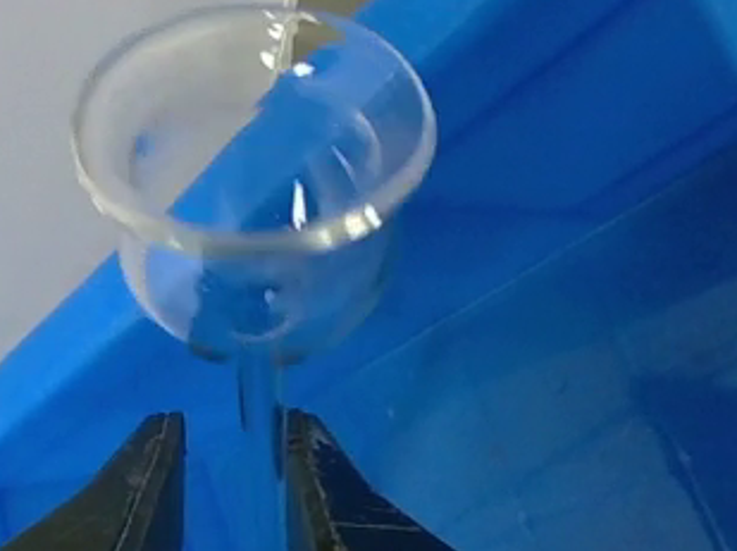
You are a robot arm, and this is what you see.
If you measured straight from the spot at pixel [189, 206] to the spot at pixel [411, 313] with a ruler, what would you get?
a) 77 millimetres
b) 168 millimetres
a

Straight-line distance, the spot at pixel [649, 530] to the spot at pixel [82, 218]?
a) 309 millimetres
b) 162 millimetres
b

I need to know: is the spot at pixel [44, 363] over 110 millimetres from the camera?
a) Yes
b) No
a

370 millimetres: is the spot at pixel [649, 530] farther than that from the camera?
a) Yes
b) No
b

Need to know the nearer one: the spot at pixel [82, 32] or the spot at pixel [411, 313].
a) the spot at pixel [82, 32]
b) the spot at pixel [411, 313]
b

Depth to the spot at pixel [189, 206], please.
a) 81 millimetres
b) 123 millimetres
b

